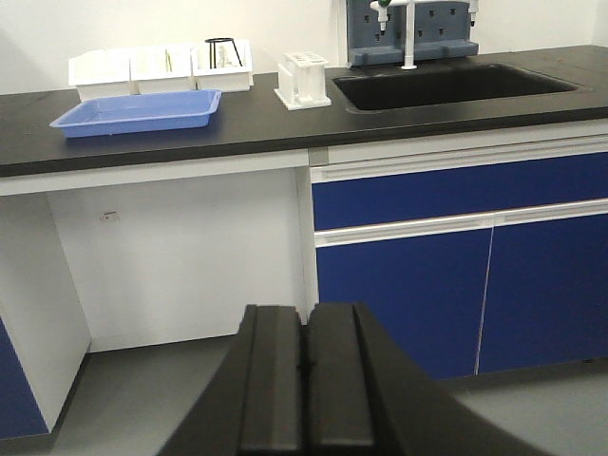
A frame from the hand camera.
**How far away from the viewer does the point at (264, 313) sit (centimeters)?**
10.8

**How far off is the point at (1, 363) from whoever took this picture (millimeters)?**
1038

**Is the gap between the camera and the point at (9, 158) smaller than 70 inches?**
yep

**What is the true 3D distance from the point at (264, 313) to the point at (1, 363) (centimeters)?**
117.8

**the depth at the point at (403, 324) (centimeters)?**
110.5

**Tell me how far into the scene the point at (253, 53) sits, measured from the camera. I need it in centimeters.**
150.9

